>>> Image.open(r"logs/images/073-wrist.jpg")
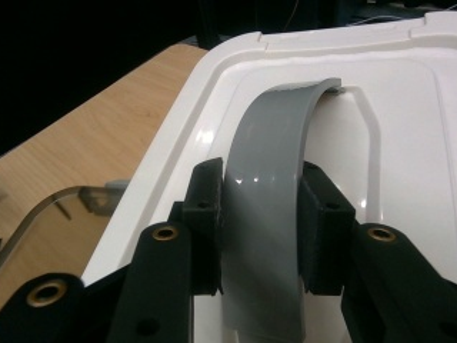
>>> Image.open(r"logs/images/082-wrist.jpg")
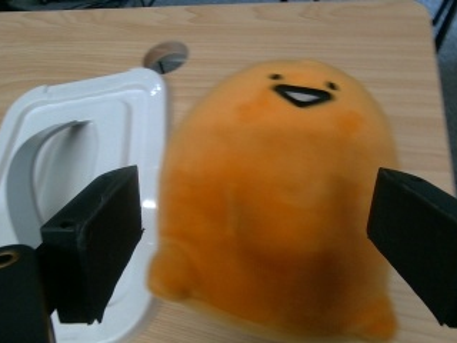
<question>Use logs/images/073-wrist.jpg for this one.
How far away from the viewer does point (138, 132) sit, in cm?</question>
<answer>48.0</answer>
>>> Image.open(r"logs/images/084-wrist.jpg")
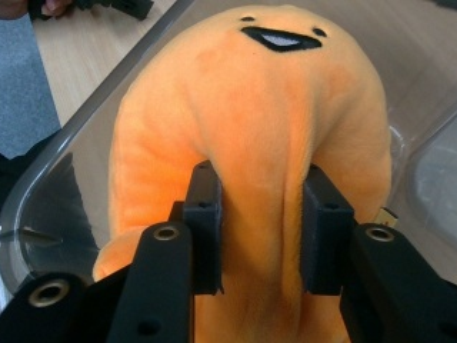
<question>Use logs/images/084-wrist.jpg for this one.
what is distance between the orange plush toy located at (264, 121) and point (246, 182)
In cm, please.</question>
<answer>1.7</answer>
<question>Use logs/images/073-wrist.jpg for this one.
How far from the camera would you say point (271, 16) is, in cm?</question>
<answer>143.4</answer>
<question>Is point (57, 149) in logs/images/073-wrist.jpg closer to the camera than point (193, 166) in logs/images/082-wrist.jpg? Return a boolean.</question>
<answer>false</answer>
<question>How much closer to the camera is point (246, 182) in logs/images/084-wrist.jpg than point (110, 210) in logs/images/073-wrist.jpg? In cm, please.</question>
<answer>16.1</answer>
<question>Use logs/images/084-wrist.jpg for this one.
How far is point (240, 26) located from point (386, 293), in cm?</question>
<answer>8.1</answer>
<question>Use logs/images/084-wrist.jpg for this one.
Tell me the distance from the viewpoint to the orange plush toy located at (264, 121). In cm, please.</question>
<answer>8.5</answer>
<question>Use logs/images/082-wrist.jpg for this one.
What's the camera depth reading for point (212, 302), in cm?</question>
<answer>13.0</answer>
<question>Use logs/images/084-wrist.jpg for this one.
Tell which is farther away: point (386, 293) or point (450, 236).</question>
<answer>point (450, 236)</answer>
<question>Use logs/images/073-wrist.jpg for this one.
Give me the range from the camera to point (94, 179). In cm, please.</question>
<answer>42.7</answer>
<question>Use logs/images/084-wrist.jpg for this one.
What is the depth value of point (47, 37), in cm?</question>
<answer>35.4</answer>
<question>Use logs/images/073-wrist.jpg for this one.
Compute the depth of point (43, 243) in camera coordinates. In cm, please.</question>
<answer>23.6</answer>
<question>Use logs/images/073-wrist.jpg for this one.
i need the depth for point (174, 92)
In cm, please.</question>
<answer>53.7</answer>
